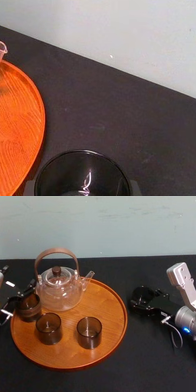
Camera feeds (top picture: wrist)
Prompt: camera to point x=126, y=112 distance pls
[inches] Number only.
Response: 12.4

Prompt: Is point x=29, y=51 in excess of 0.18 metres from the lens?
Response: Yep

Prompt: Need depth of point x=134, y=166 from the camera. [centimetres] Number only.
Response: 24.5

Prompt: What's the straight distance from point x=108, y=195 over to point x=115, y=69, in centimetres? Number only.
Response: 25.5

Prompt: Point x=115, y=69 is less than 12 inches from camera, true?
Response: Nope

